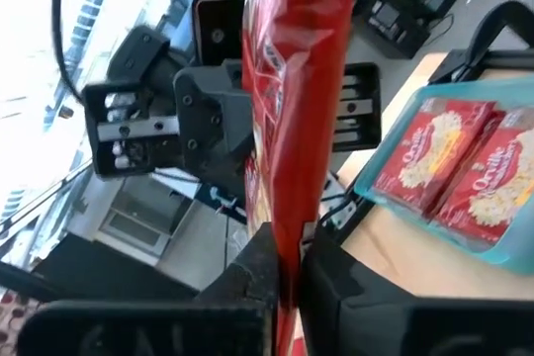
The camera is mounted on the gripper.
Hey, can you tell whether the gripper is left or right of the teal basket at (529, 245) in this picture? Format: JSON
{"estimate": "left"}
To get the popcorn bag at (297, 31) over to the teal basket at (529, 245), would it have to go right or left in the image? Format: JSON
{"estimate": "right"}
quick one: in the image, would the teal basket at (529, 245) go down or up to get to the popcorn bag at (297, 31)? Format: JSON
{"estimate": "up"}
